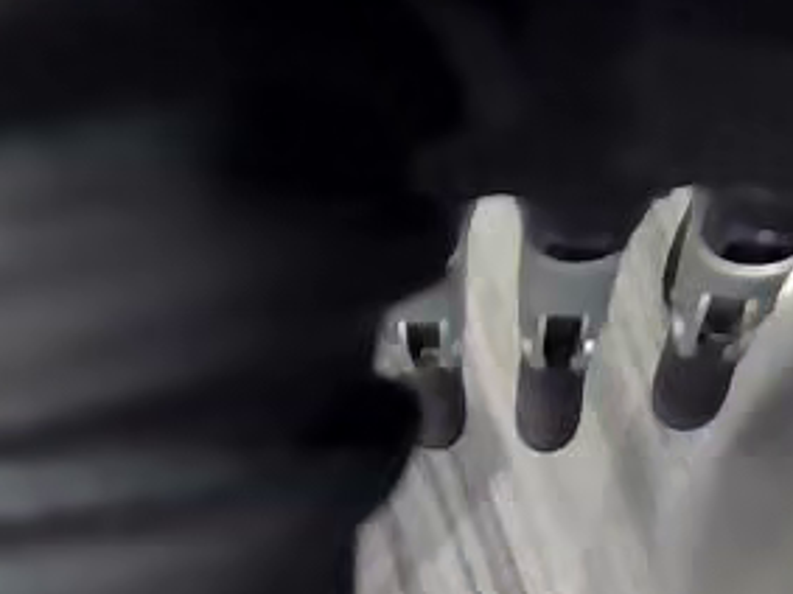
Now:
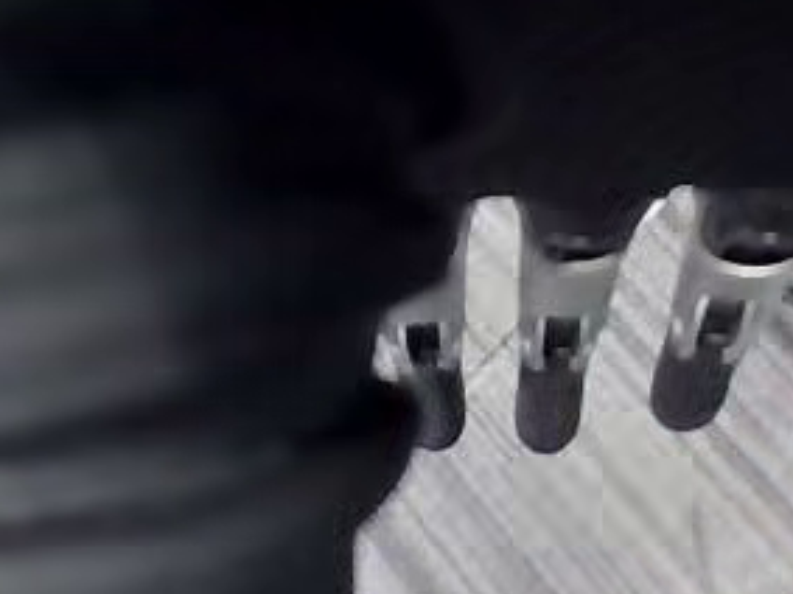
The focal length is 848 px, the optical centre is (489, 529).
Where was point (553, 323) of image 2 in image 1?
on the gripper
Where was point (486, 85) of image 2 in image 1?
on the gripper
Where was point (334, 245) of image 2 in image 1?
on the gripper
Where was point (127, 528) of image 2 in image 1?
on the gripper
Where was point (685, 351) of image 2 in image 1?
on the gripper
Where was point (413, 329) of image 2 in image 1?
on the gripper
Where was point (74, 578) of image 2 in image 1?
on the gripper
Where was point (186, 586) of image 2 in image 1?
on the gripper
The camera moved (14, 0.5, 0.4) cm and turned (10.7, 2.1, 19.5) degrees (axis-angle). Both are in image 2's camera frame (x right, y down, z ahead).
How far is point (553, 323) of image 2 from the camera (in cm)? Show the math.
In image 1: it moves with the camera, so can't triangulate
Estimated depth ≈ 16.3 cm
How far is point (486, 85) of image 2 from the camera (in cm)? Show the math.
In image 1: it moves with the camera, so can't triangulate
Estimated depth ≈ 5.8 cm
